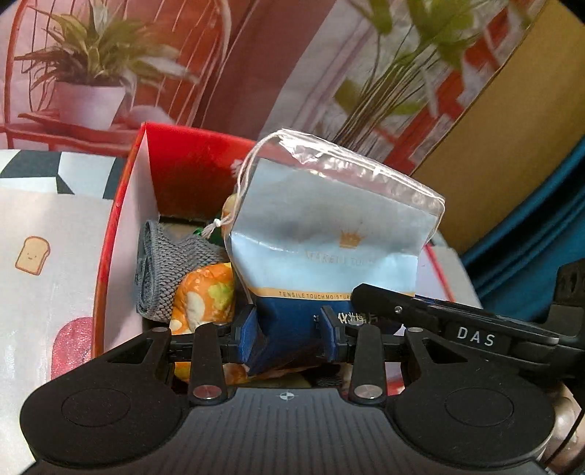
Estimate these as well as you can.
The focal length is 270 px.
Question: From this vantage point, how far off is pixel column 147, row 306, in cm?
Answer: Close to 15.6 cm.

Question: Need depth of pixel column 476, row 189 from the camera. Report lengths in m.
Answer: Approximately 0.531 m.

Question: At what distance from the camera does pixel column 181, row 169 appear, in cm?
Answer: 23.5 cm or so.

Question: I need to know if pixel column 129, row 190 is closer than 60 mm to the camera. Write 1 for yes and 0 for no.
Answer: 0

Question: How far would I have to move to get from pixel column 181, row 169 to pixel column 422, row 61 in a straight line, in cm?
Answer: approx 43.8 cm

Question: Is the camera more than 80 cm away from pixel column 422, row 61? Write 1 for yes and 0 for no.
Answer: 0

